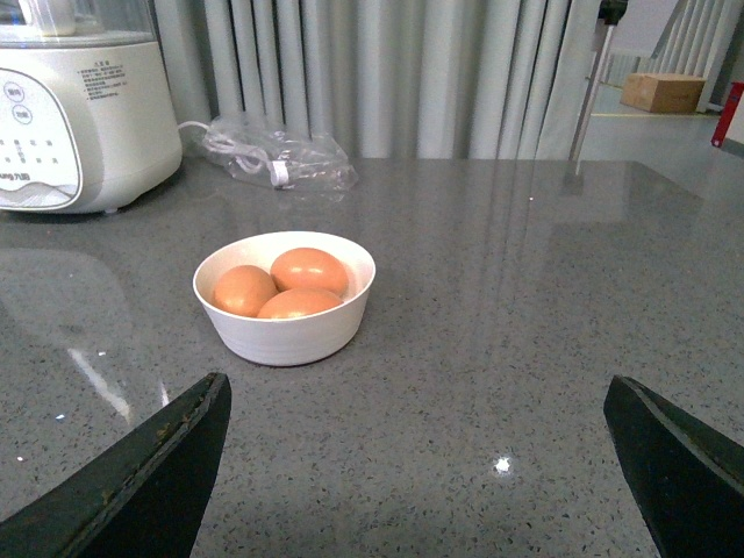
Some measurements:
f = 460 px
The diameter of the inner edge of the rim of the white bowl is 11.1 centimeters.
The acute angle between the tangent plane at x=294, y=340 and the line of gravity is 15 degrees.
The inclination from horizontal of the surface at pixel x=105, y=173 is 86 degrees.
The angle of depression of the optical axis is 30 degrees.
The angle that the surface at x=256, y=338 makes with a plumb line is 16 degrees.
